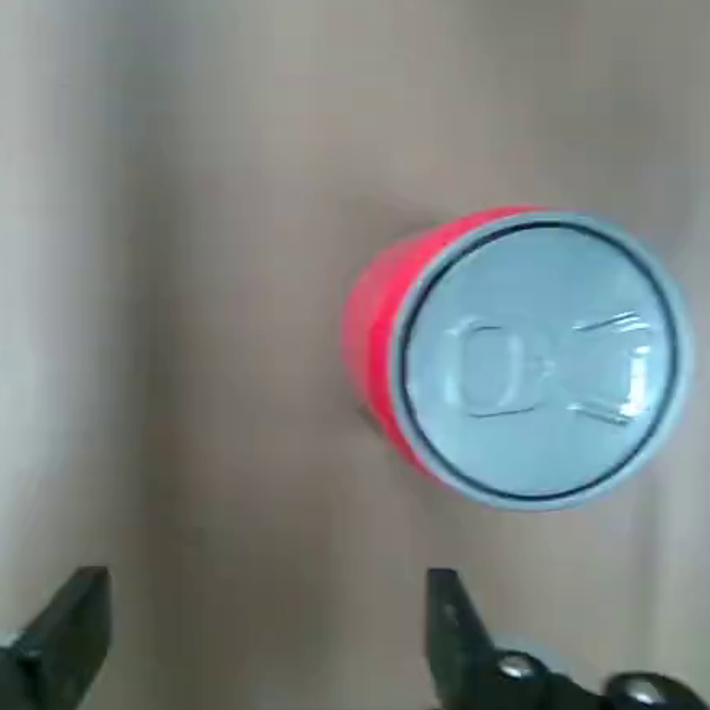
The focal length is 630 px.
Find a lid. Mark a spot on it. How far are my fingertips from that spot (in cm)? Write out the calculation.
Where the fingertips would meet: at (270, 584), depth ≈ 15.6 cm
Lid: at (539, 372), depth ≈ 34.4 cm
Ahead = object depth − fingertip depth = 34.4 − 15.6 = 18.8 cm
Right of the fingertips ≈ 13.8 cm
Down from the fingertips ≈ -5.5 cm
Straight-line distance = √(ahead² + right² + down²) = √(18.8² + 13.8² + (-5.5)²) = 24.0 cm
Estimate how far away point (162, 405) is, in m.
0.552
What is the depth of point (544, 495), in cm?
35.5
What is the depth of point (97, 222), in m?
0.529
